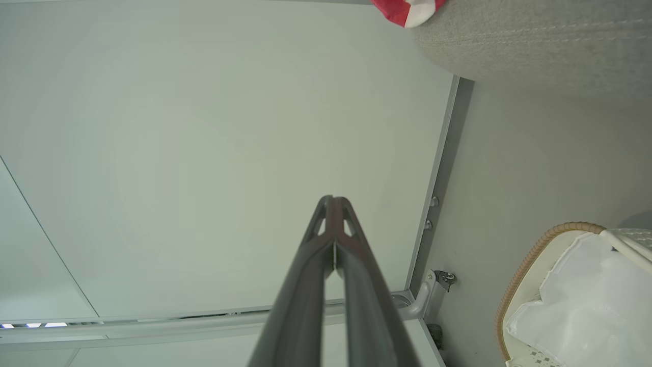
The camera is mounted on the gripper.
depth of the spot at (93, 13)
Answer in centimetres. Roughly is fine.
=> About 49 centimetres from the camera.
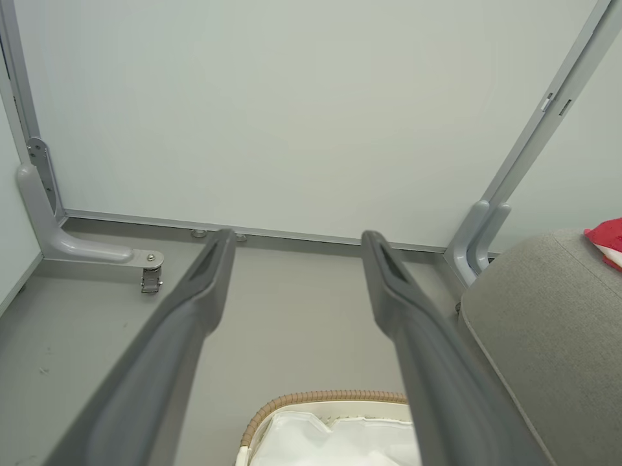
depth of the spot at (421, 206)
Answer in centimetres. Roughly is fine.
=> About 82 centimetres from the camera.
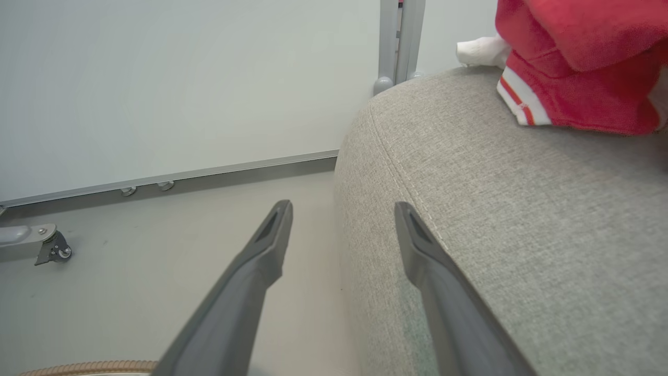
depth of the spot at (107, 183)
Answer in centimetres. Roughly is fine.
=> About 62 centimetres from the camera.
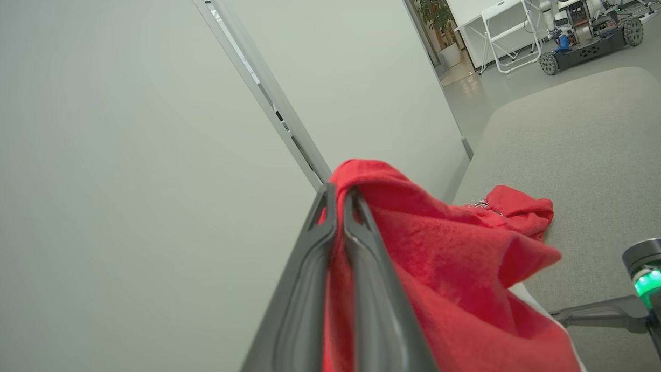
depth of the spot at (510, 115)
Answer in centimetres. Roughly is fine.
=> About 104 centimetres from the camera.
